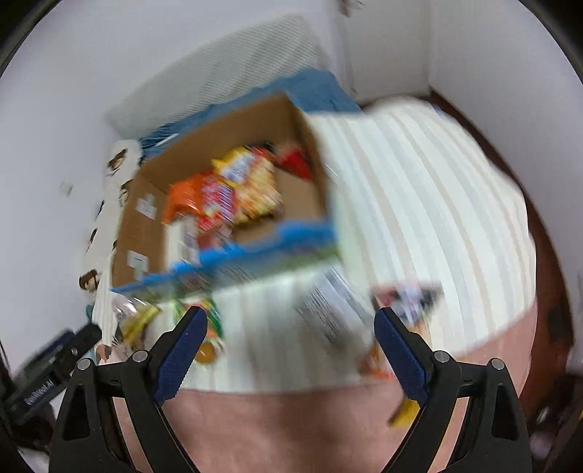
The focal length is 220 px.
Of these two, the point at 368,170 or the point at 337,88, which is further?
the point at 337,88

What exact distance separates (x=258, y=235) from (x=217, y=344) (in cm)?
19.0

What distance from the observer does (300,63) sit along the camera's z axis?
1.230 metres

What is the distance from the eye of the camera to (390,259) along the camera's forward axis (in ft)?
0.919

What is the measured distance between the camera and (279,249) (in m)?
0.231

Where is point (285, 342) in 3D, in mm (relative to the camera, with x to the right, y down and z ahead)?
(-7, 132, 296)

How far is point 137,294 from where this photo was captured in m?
0.306

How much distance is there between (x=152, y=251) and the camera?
1.335 feet

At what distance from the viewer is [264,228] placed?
35.8cm

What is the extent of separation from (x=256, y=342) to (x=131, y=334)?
0.871ft

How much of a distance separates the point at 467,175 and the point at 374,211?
19.0 cm

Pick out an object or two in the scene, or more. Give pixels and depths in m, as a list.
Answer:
- silver pack (331, 309): 0.289 m
- striped blanket (418, 203): 0.289 m

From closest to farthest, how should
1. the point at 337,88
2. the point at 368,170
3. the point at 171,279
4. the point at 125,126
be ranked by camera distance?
the point at 171,279 < the point at 368,170 < the point at 337,88 < the point at 125,126

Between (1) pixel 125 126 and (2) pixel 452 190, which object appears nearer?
(2) pixel 452 190

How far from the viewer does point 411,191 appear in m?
0.299

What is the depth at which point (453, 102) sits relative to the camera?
1.340 metres

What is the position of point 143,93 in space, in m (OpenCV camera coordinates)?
(-1.170, -1.248, 1.161)

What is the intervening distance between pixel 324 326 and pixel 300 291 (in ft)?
0.197
